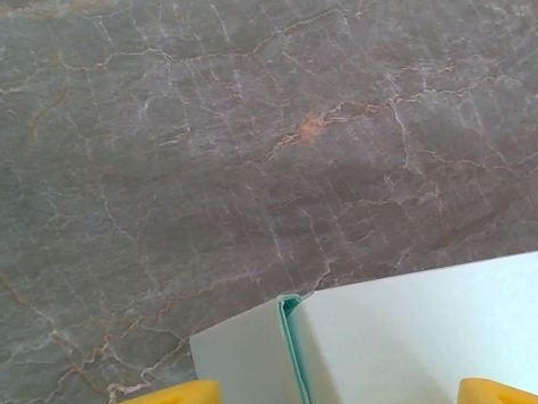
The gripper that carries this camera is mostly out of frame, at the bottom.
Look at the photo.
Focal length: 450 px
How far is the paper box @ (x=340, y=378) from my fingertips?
0.6 centimeters.

